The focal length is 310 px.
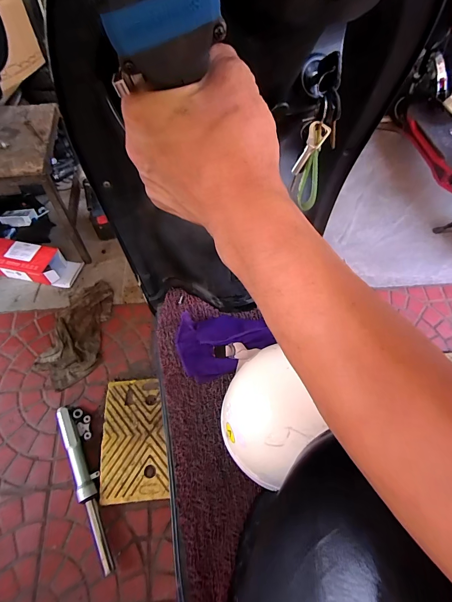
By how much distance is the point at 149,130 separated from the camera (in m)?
0.180

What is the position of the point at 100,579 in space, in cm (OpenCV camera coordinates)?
(-28.8, 63.7, 70.3)

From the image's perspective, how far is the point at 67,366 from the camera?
90.1 centimetres

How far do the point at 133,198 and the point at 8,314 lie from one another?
2.470 ft

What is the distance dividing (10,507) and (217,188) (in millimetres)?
971

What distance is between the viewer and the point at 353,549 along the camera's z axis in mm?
184

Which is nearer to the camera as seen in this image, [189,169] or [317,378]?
[317,378]

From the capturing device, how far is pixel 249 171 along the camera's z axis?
0.546 ft

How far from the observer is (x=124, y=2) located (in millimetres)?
133

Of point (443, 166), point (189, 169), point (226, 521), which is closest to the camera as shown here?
point (189, 169)

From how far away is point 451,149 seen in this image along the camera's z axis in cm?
120.6

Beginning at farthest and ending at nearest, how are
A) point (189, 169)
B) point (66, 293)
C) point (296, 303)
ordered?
point (66, 293), point (189, 169), point (296, 303)

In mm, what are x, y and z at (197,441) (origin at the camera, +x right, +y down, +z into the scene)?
(-49, 245, 534)

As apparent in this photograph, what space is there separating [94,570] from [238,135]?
3.126 ft

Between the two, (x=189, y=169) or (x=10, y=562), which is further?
(x=10, y=562)

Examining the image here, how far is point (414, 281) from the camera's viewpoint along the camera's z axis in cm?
108.9

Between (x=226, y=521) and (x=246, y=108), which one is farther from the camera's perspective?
(x=226, y=521)

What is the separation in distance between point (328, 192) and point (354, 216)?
2.540 ft

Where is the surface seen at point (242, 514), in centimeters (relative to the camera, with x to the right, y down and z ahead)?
(2.5, 32.3, 46.5)

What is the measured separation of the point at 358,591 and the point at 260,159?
250 millimetres

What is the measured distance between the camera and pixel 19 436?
2.707ft

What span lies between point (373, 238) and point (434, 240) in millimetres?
242

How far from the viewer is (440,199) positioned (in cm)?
134.3
